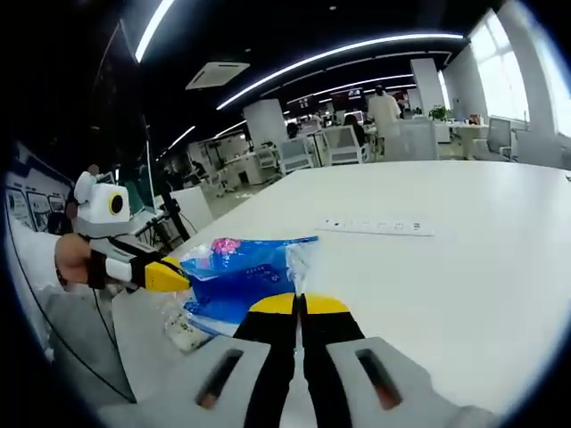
Operator: What depth would a depth sensor at the camera report for the bottle seen at [182, 330]? Reply in plain English.
Robot: The distance from the camera to the bottle seen at [182, 330] comes out to 7.8 inches.
Operator: From this vantage point, how far off is the bag seen at [235, 276]? Reply in plain English.
Robot: The distance between the lens and the bag seen at [235, 276] is 5.7 inches.
Operator: how far away is pixel [359, 264] from the camera in this shot
Reply in plain English.
Robot: Measured from the camera, pixel [359, 264] is 12.5 inches away.
Operator: What's the distance to pixel [200, 308] from the camera position? Reply in plain English.
Robot: In camera coordinates, pixel [200, 308] has a depth of 5.8 inches.
Operator: quick q: pixel [262, 112] farther from cam than pixel [414, 185]? Answer yes or no.
Robot: Yes.
Operator: does pixel [144, 253] sit further than 2.6 inches away from the lens
Answer yes or no.
Robot: Yes.
